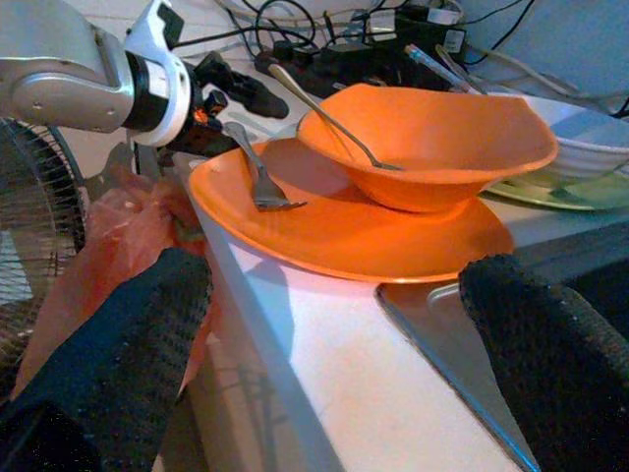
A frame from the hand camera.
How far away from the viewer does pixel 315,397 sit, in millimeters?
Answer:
173mm.
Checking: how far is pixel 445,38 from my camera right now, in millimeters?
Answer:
653mm.
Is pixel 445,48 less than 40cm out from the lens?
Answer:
No.
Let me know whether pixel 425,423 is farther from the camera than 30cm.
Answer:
No.
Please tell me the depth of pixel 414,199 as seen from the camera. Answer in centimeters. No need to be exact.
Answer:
27cm.
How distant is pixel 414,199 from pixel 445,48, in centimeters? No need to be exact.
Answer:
51cm.
